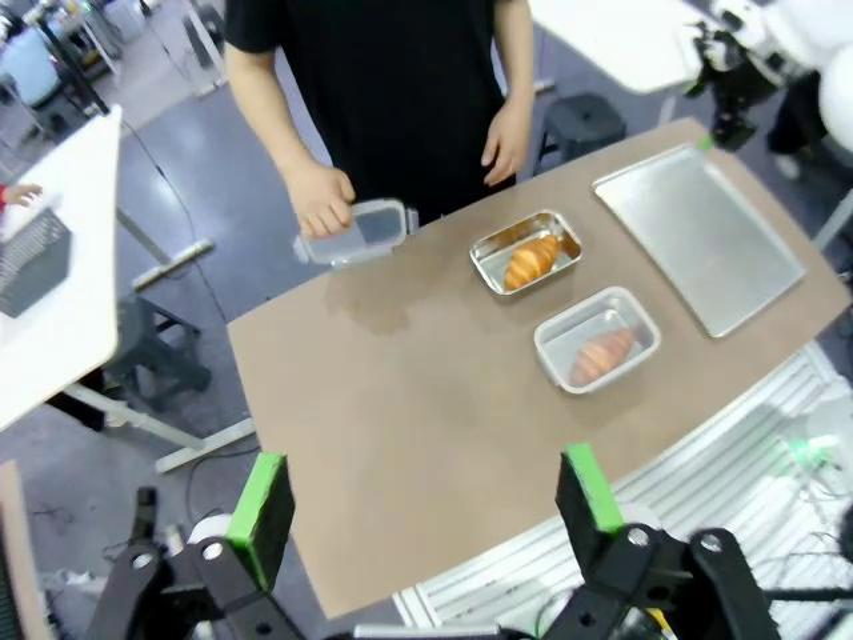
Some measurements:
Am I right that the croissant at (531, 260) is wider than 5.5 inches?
Nope.
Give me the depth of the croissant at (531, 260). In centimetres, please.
Its depth is about 83.3 centimetres.
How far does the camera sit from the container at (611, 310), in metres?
0.812 metres or so.
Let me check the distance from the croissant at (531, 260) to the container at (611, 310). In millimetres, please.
I get 167 millimetres.
